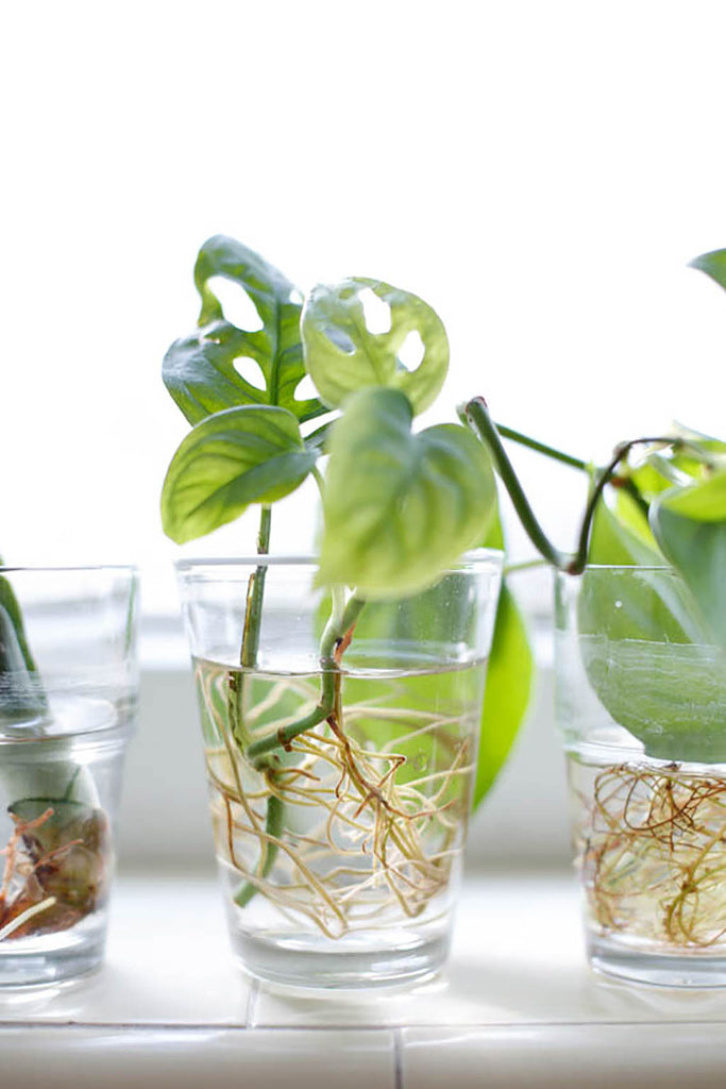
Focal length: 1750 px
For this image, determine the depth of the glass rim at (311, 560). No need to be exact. 45cm
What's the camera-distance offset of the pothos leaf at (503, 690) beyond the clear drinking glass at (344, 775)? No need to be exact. 8cm
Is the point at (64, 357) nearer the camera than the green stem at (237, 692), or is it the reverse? the green stem at (237, 692)
